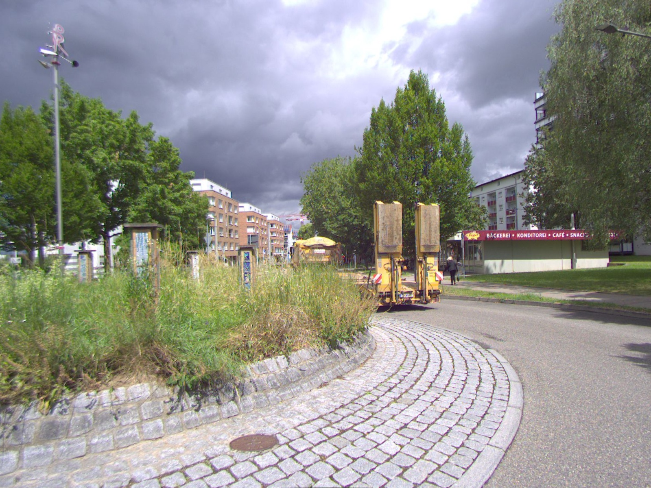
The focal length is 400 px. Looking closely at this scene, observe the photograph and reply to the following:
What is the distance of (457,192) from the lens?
18822mm

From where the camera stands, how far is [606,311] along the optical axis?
11147 mm

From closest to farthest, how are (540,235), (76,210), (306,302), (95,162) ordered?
(306,302) < (76,210) < (95,162) < (540,235)

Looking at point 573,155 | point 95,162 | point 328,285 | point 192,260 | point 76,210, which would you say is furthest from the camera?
point 95,162

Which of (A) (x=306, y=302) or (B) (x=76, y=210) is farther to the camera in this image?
(B) (x=76, y=210)

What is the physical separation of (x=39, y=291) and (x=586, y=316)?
454 inches

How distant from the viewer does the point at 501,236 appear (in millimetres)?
31243

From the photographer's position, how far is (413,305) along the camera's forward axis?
43.7 feet

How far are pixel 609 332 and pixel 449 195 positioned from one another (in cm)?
1143

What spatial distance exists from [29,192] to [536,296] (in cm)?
2175

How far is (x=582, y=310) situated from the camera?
11273 millimetres

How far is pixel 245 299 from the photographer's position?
431 cm

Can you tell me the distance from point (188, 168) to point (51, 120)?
2806 centimetres

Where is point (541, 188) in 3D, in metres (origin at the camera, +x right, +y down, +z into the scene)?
(23.44, -5.83, 43.10)

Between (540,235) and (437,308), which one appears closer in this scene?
(437,308)

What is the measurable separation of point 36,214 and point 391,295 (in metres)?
16.8

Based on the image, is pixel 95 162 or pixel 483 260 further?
pixel 483 260

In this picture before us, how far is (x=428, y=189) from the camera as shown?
727 inches

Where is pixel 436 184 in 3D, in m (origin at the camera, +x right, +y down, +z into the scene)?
(5.33, -2.76, 19.14)

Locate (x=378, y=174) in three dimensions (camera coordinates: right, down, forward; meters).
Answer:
(2.52, -3.17, 18.95)

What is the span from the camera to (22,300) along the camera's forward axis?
11.7 ft

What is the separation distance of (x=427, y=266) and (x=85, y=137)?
986 inches

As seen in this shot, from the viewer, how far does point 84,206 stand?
21.3m
